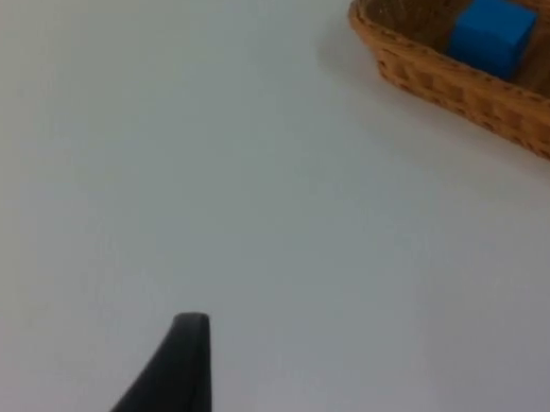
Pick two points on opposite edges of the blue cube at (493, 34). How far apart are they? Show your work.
Physical size ≈ 5.9 cm
Edge pixels: (456, 20), (524, 47)
Size in the image = sqrt((524 - 456)^2 + (47 - 20)^2) = 73 px
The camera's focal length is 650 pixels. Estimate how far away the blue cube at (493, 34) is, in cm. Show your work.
Distance = focal length * physical size / size in the image = 650 * 5.9 / 73 = 52.5 cm
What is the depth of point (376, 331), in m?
0.422
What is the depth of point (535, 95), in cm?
46.4
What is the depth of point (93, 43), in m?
0.621
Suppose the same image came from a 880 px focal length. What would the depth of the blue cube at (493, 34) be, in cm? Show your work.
Distance = focal length * physical size / size in the image = 880 * 5.9 / 73 = 71.1 cm
